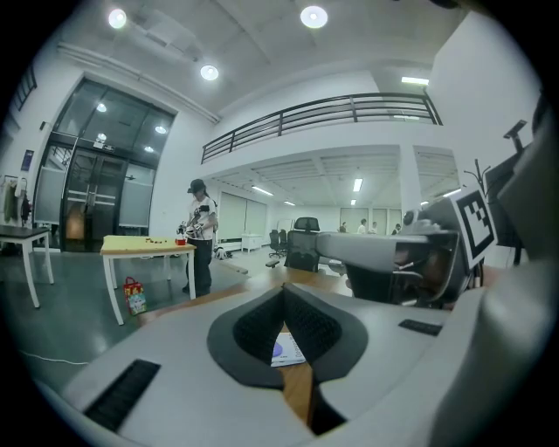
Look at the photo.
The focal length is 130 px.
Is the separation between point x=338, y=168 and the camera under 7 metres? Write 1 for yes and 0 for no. 1
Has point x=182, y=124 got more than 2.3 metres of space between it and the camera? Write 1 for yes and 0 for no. 1
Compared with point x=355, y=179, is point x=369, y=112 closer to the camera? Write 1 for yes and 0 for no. 1
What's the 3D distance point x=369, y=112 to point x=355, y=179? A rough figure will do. Roughly 1.5 metres in a straight line.
